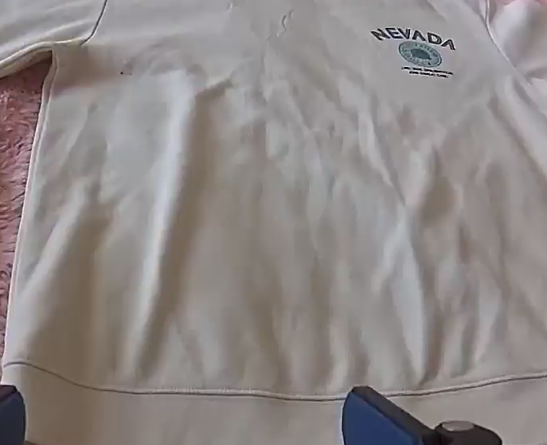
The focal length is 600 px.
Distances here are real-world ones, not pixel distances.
Prompt: Distance between pixel (353, 127) and pixel (247, 302) please
Answer in a sentence.
Response: The straight-line distance between pixel (353, 127) and pixel (247, 302) is 188 millimeters.

Prompt: How much distance separates the camera from pixel (513, 82)? Answer in a sentence.
Response: The camera sees pixel (513, 82) at a depth of 568 millimeters.

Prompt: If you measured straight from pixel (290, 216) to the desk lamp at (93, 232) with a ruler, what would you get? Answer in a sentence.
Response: I can't see the desk lamp here.

Prompt: At which pixel can you see a white long-sleeved sweatshirt, and how far away, in millimetres?
Response: (271, 176), 441 millimeters

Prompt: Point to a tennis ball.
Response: I don't see any tennis ball in this image.

